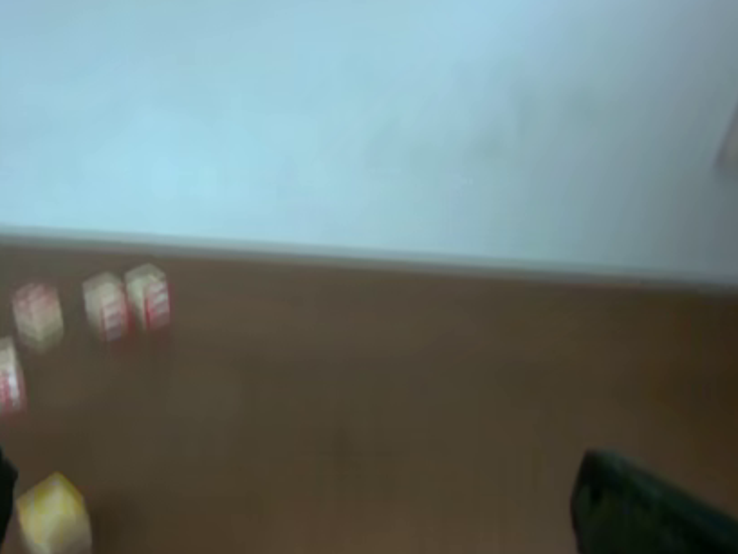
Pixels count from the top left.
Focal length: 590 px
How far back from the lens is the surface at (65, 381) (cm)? 46.7 cm
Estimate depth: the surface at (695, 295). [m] 0.658 m
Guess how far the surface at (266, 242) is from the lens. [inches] 25.9 in
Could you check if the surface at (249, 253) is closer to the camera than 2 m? yes
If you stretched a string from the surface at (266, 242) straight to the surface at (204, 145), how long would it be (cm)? 13.0 cm
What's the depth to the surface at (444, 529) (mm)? 398 mm
